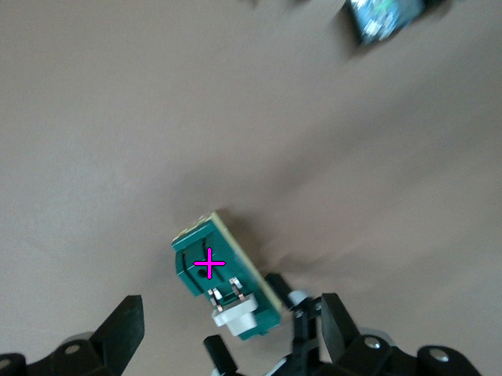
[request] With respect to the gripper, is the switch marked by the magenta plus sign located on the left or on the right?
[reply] left
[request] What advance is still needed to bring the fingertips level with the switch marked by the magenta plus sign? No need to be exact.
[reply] approx. 3 in
